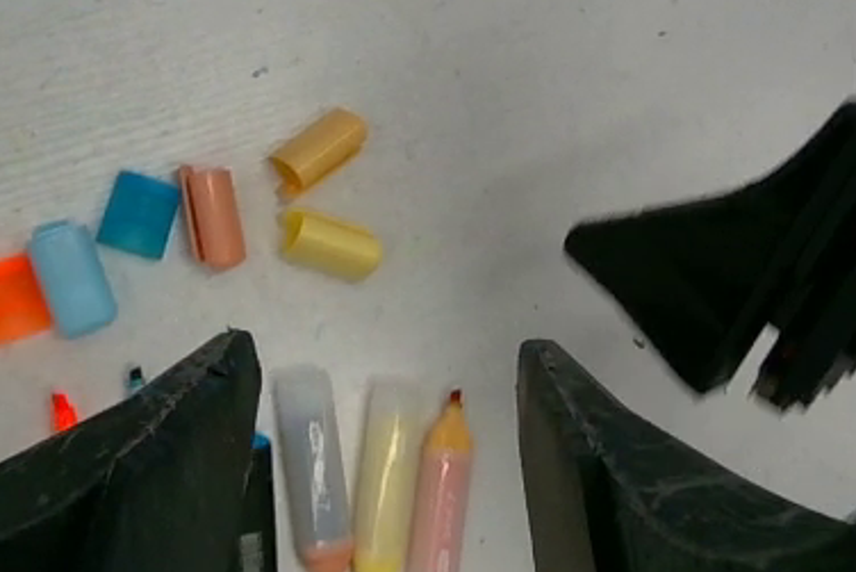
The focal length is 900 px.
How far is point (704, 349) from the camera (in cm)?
28.6
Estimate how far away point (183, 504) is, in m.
0.11
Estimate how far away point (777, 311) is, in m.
0.27
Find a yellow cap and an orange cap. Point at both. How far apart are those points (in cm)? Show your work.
Yellow cap: pixel (324, 242), depth ≈ 37.8 cm
Orange cap: pixel (212, 215), depth ≈ 35.9 cm
Gap in the image plane ≈ 4.4 cm
Depth gap = 37.8 - 35.9 = 1.9 cm
Total distance = sqrt(gap in the image plane^2 + depth gap^2) = sqrt(4.4^2 + 1.9^2) = 4.8 cm
